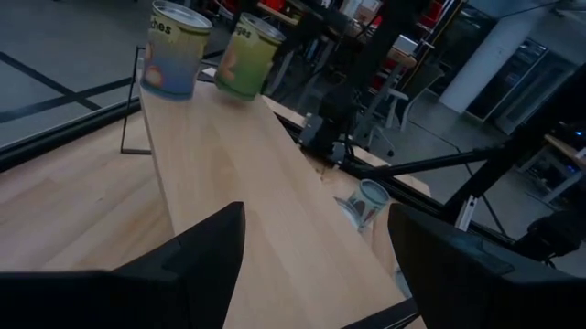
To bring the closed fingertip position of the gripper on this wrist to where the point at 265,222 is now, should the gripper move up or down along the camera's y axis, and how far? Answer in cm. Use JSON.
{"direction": "down", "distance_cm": 3.2}

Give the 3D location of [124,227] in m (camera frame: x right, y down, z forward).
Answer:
(-0.217, 0.076, 0.374)

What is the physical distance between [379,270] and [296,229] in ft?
0.309

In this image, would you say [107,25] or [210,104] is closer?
[210,104]

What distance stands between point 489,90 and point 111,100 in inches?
209.50

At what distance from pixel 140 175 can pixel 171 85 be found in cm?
16.4

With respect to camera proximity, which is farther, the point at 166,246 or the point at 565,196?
the point at 565,196

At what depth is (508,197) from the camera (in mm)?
3840

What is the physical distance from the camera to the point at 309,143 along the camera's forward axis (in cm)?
73.2

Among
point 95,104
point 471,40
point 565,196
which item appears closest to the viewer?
point 95,104

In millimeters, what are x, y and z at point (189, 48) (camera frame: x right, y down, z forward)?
(-124, -139, 344)

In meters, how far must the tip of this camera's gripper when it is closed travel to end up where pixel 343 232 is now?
0.218

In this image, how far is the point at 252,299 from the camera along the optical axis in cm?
20.9

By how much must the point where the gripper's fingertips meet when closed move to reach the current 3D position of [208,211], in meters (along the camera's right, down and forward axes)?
(-0.084, 0.019, 0.144)

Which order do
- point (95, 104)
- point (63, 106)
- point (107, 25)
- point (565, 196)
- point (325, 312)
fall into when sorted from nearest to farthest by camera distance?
point (325, 312) → point (63, 106) → point (95, 104) → point (107, 25) → point (565, 196)

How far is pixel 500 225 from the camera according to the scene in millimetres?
3062

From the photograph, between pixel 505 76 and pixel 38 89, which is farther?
pixel 505 76

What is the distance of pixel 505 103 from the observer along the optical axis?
482.9 cm

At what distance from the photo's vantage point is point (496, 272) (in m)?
0.060

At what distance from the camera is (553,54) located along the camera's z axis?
14.296 feet

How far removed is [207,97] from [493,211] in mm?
3715

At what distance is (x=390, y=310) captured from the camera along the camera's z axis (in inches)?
8.52

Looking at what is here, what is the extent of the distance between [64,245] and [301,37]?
1.262 ft

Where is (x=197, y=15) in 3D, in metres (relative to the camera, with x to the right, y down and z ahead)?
(-0.119, -0.185, 0.358)

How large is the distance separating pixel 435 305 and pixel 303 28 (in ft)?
1.305

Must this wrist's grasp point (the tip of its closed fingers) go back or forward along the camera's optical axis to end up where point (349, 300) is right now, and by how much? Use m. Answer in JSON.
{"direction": "forward", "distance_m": 0.139}

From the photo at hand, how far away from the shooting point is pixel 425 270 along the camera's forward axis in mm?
83
